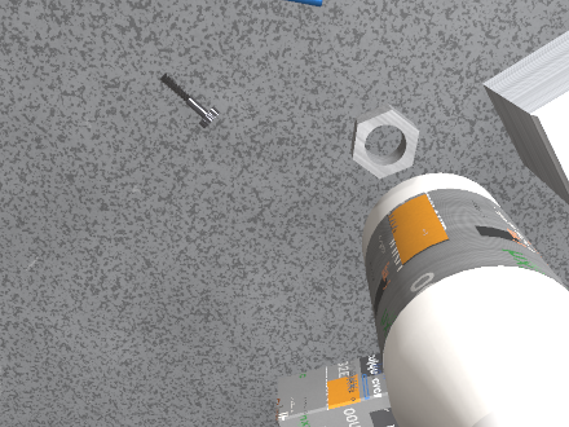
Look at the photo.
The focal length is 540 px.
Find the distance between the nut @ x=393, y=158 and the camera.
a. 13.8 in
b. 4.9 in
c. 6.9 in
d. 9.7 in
c
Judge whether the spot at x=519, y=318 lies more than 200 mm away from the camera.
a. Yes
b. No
b
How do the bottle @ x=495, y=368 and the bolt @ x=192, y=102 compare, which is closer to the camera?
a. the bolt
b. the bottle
b
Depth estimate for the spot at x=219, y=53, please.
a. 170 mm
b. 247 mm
a
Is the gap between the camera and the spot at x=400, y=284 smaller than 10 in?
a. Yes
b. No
a
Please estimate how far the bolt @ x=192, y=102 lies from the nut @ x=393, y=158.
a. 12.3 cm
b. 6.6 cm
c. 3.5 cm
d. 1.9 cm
b
